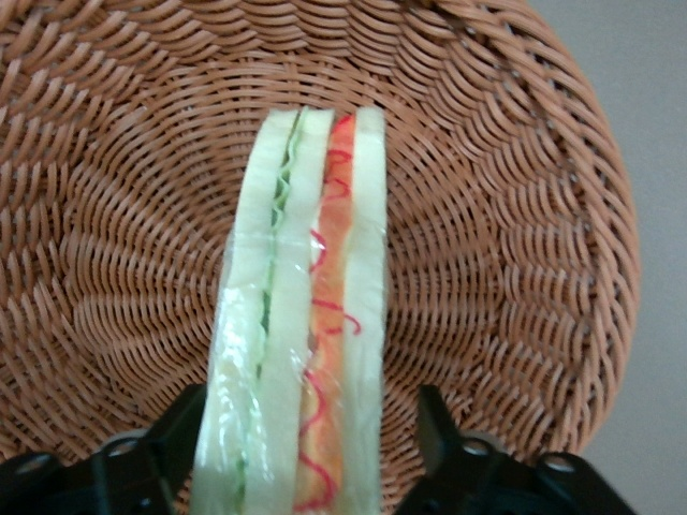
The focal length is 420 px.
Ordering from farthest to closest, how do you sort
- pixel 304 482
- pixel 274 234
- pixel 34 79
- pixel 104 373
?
pixel 104 373 > pixel 34 79 > pixel 274 234 > pixel 304 482

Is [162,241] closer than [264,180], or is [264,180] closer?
[264,180]

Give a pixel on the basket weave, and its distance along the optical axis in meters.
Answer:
(515, 215), 0.180 meters

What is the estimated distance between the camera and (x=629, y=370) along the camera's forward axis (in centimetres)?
22.6

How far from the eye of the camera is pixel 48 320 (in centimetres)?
20.7

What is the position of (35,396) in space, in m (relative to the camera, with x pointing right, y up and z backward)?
(-0.152, -0.065, -0.203)

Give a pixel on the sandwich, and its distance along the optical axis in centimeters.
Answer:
(306, 322), 12.1 centimeters

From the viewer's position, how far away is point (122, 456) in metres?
0.106

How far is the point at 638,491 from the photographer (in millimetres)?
248

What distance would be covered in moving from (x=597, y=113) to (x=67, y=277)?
24.2cm

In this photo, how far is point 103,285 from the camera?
0.684 ft

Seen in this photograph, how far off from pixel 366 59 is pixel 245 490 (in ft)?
0.525

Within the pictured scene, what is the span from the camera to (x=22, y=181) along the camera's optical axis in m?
0.178

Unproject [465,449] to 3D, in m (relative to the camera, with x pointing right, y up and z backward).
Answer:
(0.031, -0.048, -0.108)

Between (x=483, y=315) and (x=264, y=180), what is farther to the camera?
(x=483, y=315)

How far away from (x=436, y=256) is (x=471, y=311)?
3.4 cm

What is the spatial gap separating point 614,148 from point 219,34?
155mm

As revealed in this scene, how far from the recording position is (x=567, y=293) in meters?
0.170

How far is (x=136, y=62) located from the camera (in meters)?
0.173
